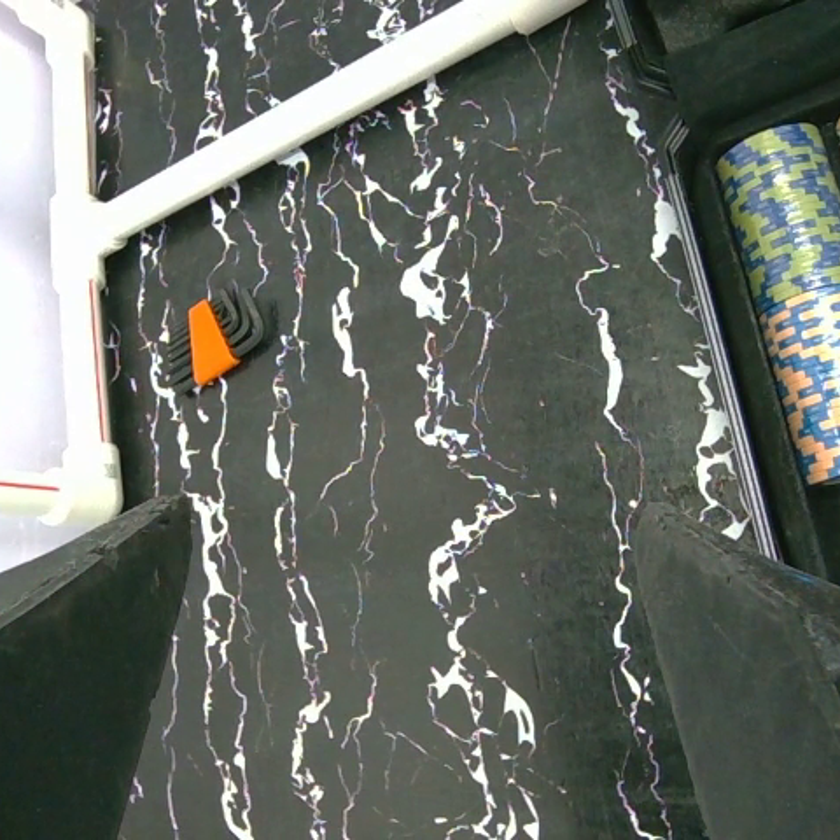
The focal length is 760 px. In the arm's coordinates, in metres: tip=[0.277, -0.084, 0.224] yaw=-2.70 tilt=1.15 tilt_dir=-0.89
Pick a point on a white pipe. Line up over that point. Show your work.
White pipe: at (263, 144)
Where the gripper would land: (640, 557)
Gap right in the image: about -0.202 m
Gap up in the image: about 0.248 m
Image right, in the arm's axes = (cos(yaw), sin(yaw)) = (cos(-2.70), sin(-2.70)) = (-0.904, -0.427)
Image up, in the arm's axes = (-sin(yaw), cos(yaw)) = (0.427, -0.904)
Move = gap right * image right + gap up * image up = -0.202 * (-0.904, -0.427) + 0.248 * (0.427, -0.904) = (0.289, -0.138) m
Goal = tip + move = (0.277, -0.084) + (0.289, -0.138) = (0.566, -0.222) m
Distance to move = sqrt(0.289^2 + (-0.138)^2) = 0.320 m
Already lined up (within 0.02 m)? 0.320 >= 0.02, so no
